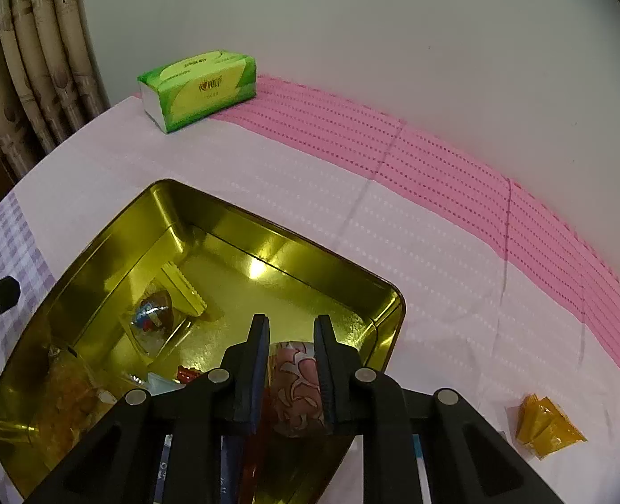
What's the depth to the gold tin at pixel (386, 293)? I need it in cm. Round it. About 14 centimeters
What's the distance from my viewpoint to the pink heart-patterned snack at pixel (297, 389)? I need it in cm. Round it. About 12 centimeters
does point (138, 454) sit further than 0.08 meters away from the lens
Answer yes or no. No
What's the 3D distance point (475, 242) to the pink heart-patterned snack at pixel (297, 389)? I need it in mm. About 201 millimeters
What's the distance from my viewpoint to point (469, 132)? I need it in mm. About 277 millimeters
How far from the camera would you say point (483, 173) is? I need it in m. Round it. About 0.28 meters
